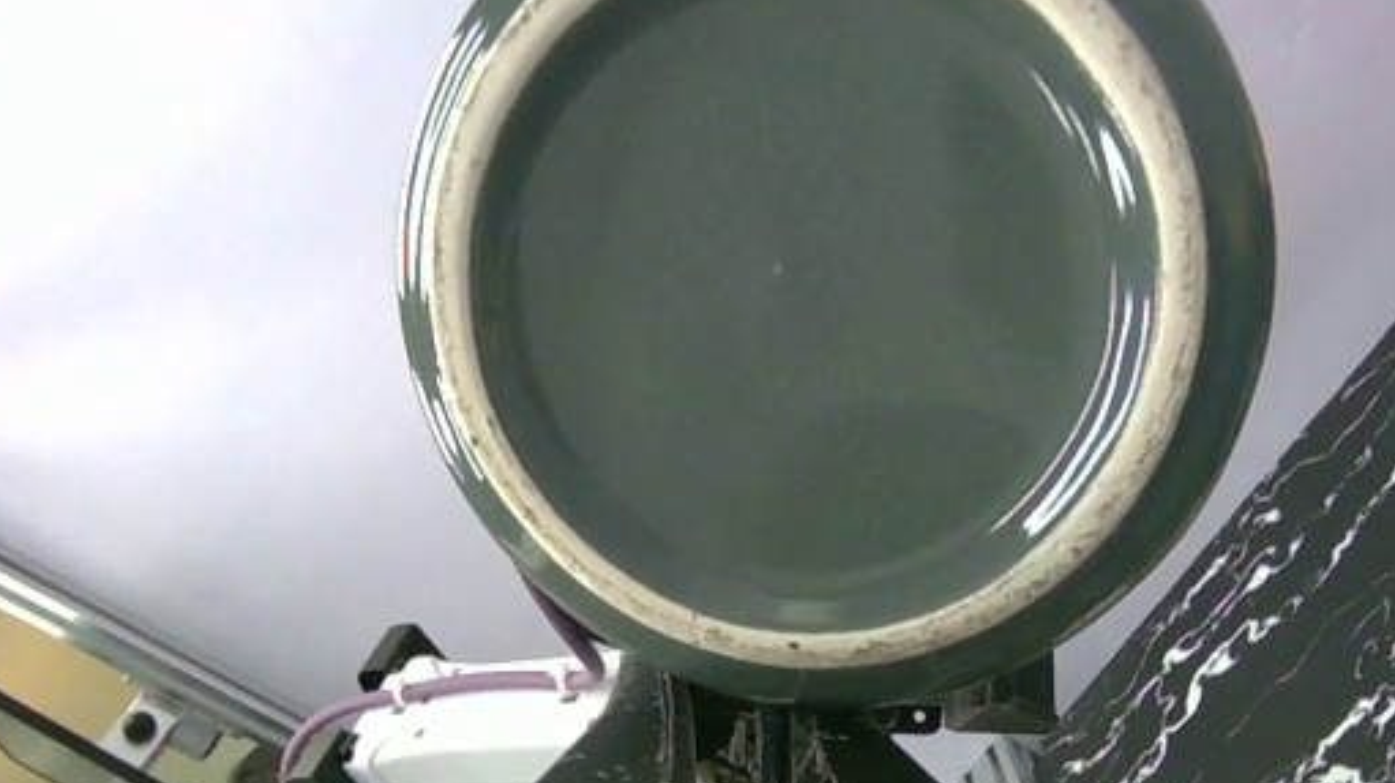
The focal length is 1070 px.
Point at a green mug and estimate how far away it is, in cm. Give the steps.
Location: (839, 249)
Edge pixels: (402, 272), (1270, 272)
Span in the image = 1270 − 402 = 868 px
Real span ≈ 7.7 cm
Distance = focal length × real span ÷ span in the image = 1070 × 7.7 ÷ 868 = 9.5 cm
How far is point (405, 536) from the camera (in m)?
0.79
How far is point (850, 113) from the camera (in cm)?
9.3
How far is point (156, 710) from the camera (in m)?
0.82
